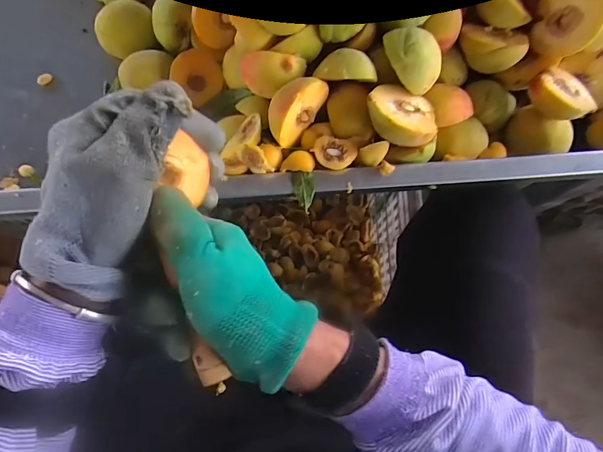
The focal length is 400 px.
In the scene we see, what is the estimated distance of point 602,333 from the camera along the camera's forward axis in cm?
79.9

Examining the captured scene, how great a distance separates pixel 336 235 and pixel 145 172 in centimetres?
55.5

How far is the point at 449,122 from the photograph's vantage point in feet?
1.22

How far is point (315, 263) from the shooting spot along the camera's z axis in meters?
0.70

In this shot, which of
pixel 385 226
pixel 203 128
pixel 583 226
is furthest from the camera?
pixel 583 226

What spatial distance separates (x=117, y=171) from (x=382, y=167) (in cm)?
22.6

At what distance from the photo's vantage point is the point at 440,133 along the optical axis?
14.79 inches

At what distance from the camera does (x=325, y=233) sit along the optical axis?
0.76 metres

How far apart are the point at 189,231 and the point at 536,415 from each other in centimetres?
24.0

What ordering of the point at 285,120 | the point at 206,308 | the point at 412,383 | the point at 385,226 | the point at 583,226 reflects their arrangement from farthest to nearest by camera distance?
1. the point at 583,226
2. the point at 385,226
3. the point at 285,120
4. the point at 412,383
5. the point at 206,308

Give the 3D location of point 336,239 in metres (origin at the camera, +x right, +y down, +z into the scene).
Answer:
(0.066, 0.025, 0.738)

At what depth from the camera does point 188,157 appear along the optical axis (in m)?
0.25

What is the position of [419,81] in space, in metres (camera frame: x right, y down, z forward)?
(0.105, -0.128, 0.352)

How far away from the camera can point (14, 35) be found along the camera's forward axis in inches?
17.42

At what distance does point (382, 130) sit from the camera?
1.134 feet

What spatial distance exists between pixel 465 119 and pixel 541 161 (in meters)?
0.08

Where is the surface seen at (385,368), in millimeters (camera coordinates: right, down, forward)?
(47, 80, 224)

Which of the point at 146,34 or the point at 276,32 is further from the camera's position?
the point at 146,34

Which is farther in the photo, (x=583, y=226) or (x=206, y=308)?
(x=583, y=226)

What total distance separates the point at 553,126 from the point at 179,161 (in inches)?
13.84

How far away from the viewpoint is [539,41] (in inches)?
15.27

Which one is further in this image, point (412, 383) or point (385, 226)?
point (385, 226)

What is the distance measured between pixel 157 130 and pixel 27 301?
11.1 cm
